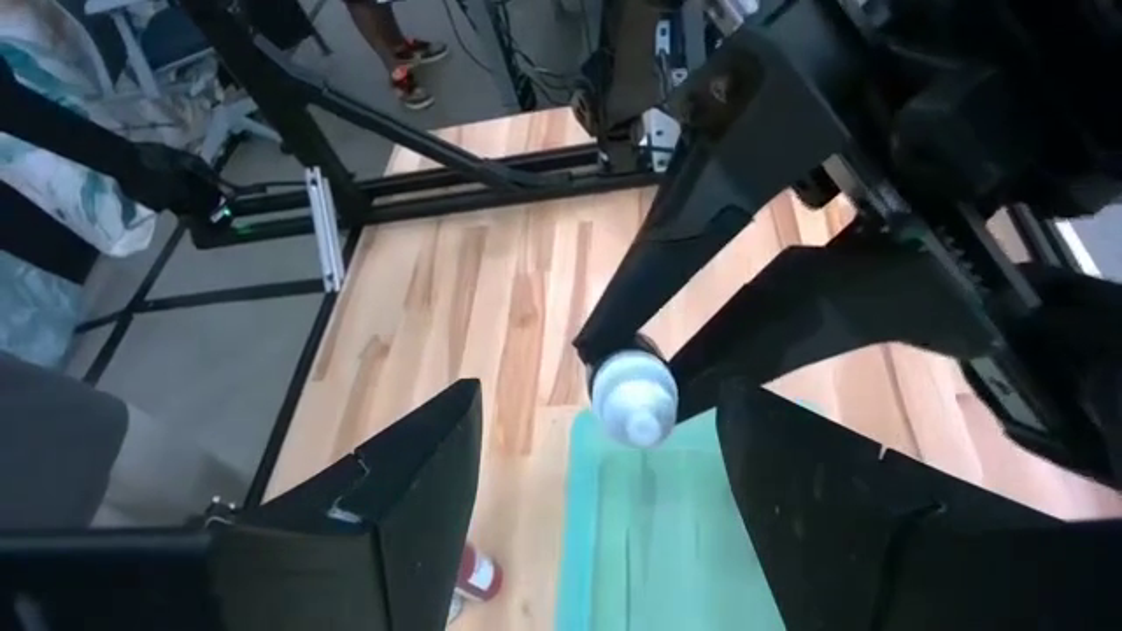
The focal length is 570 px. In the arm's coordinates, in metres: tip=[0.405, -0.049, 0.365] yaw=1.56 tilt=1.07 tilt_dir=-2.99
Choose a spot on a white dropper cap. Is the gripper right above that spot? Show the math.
White dropper cap: pixel (632, 395)
Where the gripper would land: (612, 408)
Gap right in the image ≈ 0.004 m
Gap up in the image ≈ 0.002 m
Image right, in the arm's axes = (cos(yaw), sin(yaw)) = (cos(1.56), sin(1.56)) = (0.011, 1.000)
Image up, in the arm's axes = (-sin(yaw), cos(yaw)) = (-1.000, 0.011)
Move = gap right * image right + gap up * image up = 0.004 * (0.011, 1.000) + 0.002 * (-1.000, 0.011) = (-0.002, 0.004) m
Target = tip + move = (0.405, -0.049) + (-0.002, 0.004) = (0.403, -0.045) m
Distance to move = sqrt((-0.002)^2 + 0.004^2) = 0.004 m
Lined up (within 0.02 m)? 0.004 < 0.02, so yes
